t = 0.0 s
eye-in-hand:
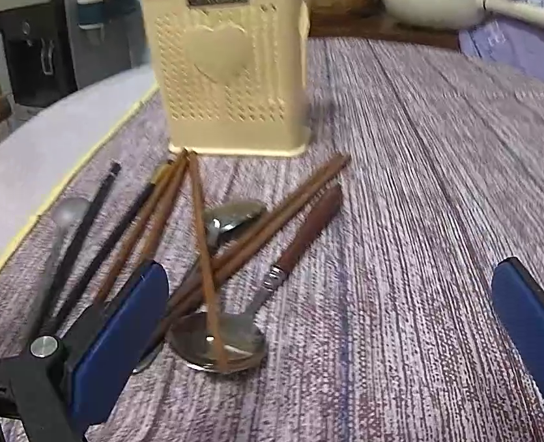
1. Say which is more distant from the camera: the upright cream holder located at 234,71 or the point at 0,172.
The point at 0,172
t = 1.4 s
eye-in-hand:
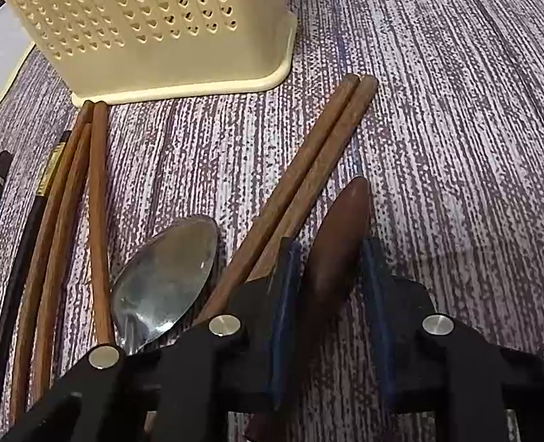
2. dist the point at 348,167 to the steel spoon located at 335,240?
Approximately 3.6cm
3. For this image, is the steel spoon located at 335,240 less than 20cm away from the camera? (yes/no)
Yes
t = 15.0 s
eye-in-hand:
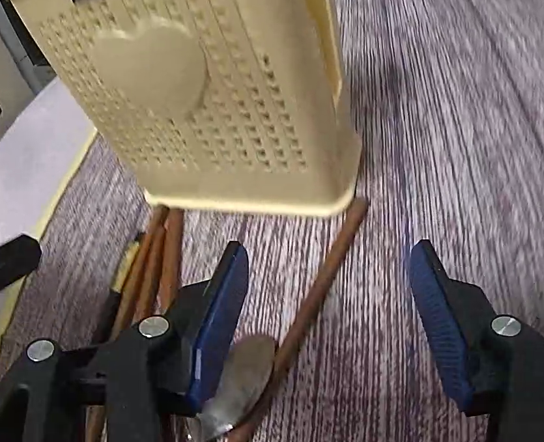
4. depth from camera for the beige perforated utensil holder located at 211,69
Approximately 14.1cm
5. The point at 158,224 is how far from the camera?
Approximately 22.8cm
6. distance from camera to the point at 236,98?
Approximately 15.3cm
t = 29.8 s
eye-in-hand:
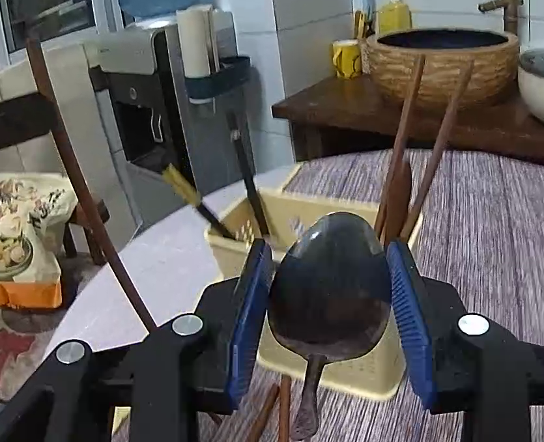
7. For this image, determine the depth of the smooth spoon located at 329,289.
Approximately 10.9cm
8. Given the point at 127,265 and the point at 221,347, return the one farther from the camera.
The point at 127,265
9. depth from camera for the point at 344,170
Approximately 63.0cm
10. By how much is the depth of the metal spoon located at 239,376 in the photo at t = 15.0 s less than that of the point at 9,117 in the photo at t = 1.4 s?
6.5cm
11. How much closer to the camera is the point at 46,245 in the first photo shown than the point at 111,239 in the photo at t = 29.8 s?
103.7cm
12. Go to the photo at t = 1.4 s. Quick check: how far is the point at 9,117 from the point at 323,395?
Approximately 25.2cm
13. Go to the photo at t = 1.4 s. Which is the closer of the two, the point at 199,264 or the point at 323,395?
The point at 323,395
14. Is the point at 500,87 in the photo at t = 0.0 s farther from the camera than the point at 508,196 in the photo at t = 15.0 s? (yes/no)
Yes
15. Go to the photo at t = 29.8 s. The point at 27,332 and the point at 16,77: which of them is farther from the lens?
The point at 16,77
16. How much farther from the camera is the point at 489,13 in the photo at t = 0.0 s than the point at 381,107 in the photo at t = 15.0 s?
44.5cm
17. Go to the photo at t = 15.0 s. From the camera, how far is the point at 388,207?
Approximately 19.6cm
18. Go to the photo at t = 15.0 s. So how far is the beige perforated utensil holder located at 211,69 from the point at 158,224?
Approximately 11.3cm
